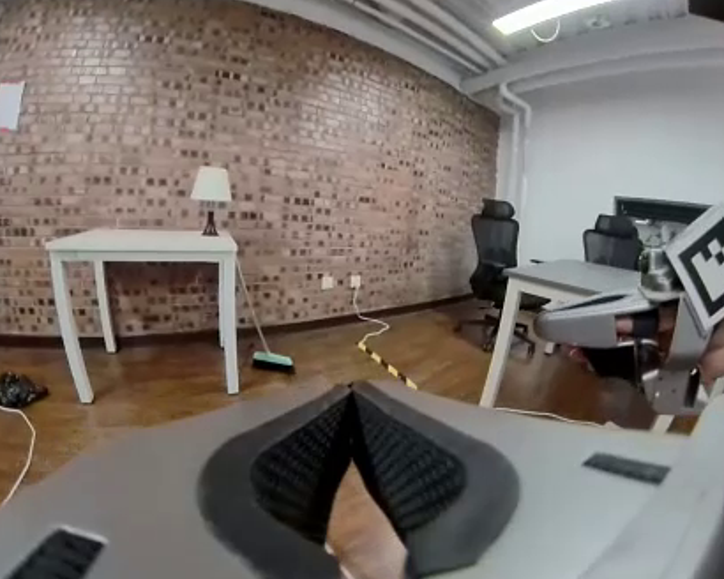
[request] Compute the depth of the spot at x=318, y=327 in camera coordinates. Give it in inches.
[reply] 80.7 inches
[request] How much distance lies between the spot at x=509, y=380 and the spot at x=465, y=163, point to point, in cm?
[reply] 210.9 centimetres
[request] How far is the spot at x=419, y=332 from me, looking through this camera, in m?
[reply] 2.166 metres
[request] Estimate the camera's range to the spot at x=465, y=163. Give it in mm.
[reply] 2506 millimetres
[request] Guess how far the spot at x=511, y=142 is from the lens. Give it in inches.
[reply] 104.2 inches
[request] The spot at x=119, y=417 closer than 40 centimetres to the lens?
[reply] no
